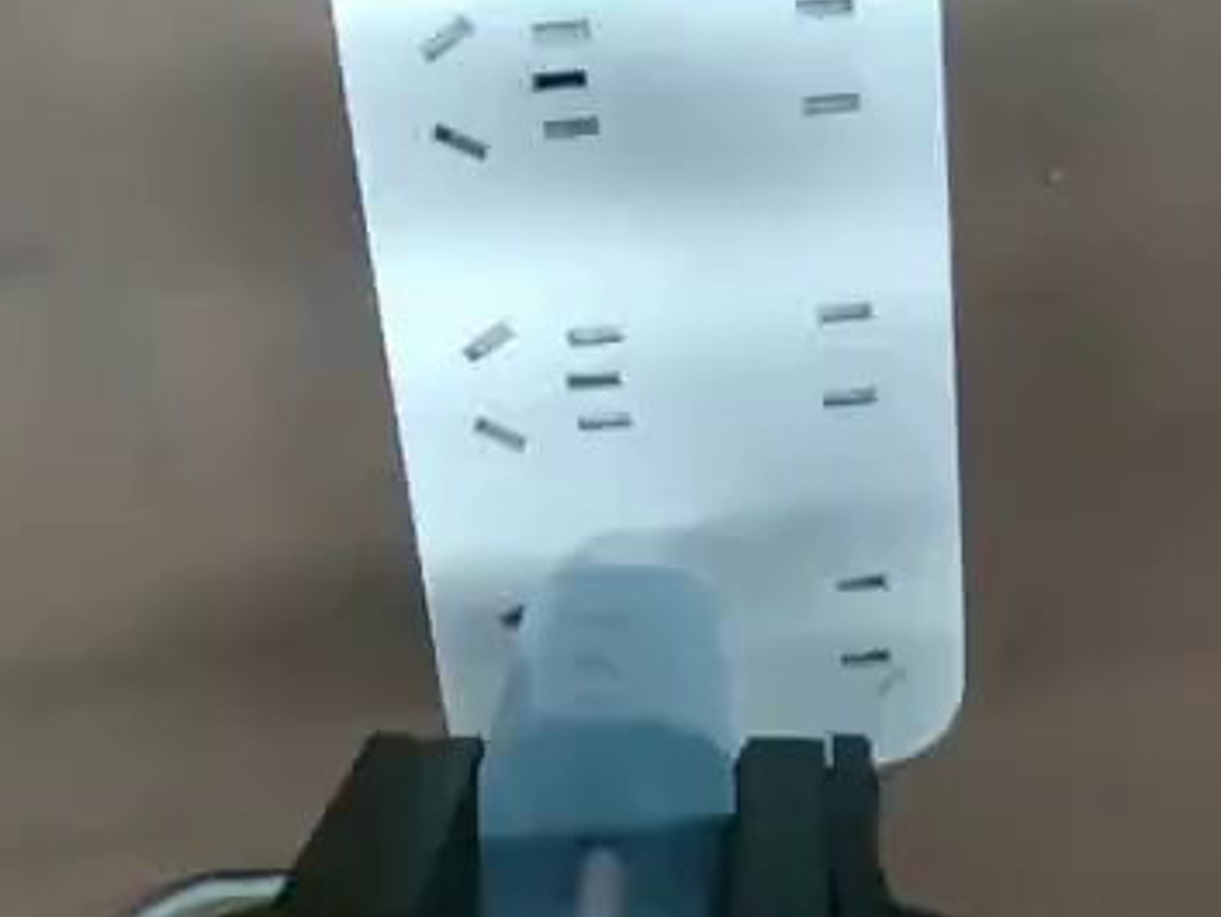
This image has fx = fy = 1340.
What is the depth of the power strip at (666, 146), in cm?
18.4
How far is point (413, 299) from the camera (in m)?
0.187
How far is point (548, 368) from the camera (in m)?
0.190
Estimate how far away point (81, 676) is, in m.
0.226
